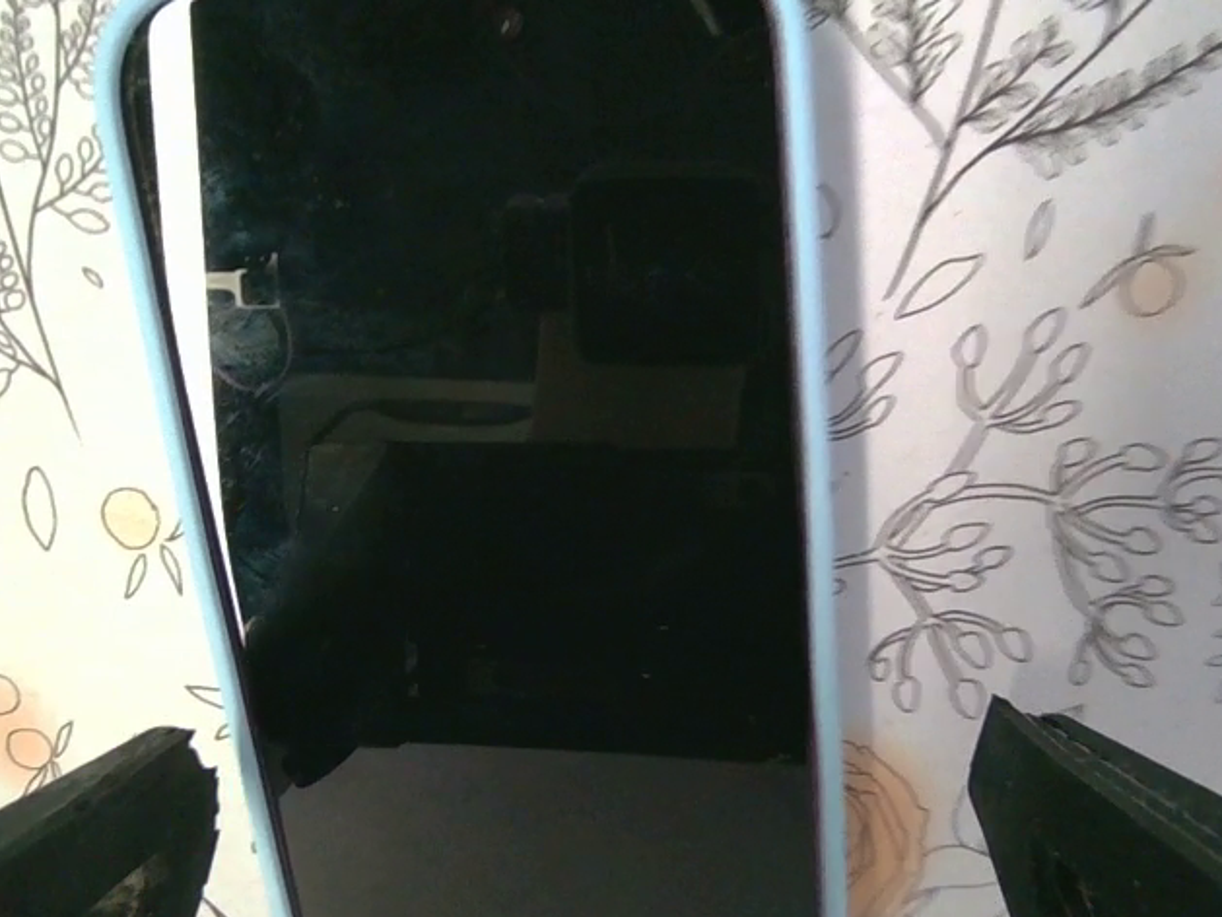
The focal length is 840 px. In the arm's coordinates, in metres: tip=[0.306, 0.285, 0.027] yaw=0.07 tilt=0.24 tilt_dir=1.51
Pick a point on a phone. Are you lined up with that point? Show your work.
Phone: at (467, 224)
Where the gripper would land: (608, 705)
Offset right in the picture ≈ -0.015 m
Offset up in the picture ≈ 0.061 m
Picture right, in the arm's axes = (cos(yaw), sin(yaw)) = (cos(0.07), sin(0.07)) = (0.998, 0.070)
Picture up, in the arm's axes = (-sin(yaw), cos(yaw)) = (-0.070, 0.998)
Move = offset right * picture right + offset up * picture up = -0.015 * (0.998, 0.070) + 0.061 * (-0.070, 0.998) = (-0.019, 0.060) m
Goal = tip + move = (0.306, 0.285) + (-0.019, 0.060) = (0.287, 0.345) m
Distance to move = sqrt((-0.019)^2 + 0.060^2) = 0.063 m
Lined up (within 0.02 m)? 0.063 >= 0.02, so no
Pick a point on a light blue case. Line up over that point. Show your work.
Light blue case: at (793, 57)
Where the gripper would land: (608, 705)
Offset right in the picture ≈ 0.022 m
Offset up in the picture ≈ 0.079 m
Picture right, in the arm's axes = (cos(yaw), sin(yaw)) = (cos(0.07), sin(0.07)) = (0.998, 0.070)
Picture up, in the arm's axes = (-sin(yaw), cos(yaw)) = (-0.070, 0.998)
Move = offset right * picture right + offset up * picture up = 0.022 * (0.998, 0.070) + 0.079 * (-0.070, 0.998) = (0.016, 0.080) m
Goal = tip + move = (0.306, 0.285) + (0.016, 0.080) = (0.322, 0.365) m
Distance to move = sqrt(0.016^2 + 0.080^2) = 0.082 m
Lined up before moving (within 0.02 m)? 0.082 >= 0.02, so no
